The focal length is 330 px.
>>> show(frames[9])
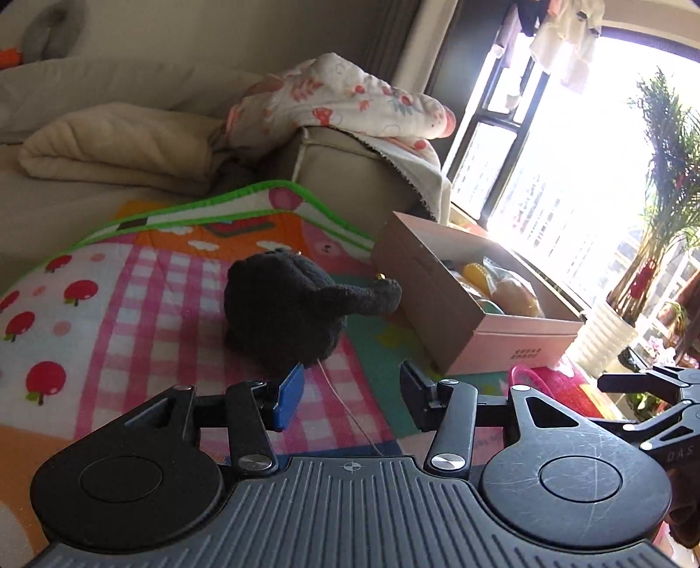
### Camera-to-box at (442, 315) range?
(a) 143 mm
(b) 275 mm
b

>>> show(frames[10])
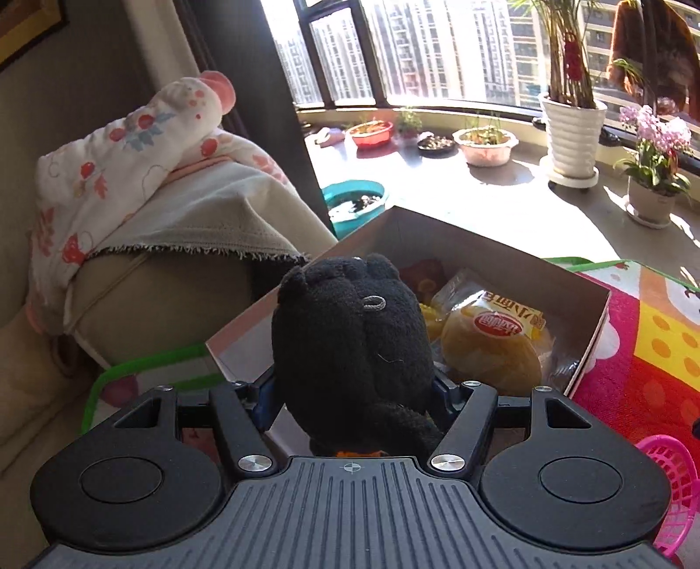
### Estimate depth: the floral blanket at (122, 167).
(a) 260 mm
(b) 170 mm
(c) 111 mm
a

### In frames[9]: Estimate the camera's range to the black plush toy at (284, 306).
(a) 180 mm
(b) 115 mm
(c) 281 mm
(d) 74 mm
a

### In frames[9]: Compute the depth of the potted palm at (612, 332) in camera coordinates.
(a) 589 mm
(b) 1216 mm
b

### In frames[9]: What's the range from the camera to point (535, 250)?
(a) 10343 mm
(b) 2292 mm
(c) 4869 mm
b

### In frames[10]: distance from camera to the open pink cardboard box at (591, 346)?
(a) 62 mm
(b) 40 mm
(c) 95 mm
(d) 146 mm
d

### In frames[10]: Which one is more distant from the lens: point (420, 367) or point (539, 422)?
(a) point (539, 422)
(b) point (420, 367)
b

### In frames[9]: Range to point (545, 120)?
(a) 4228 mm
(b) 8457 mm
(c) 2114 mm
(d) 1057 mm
c

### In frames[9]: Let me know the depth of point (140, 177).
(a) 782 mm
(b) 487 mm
b

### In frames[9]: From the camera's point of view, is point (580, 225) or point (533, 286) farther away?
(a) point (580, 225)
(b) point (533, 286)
a

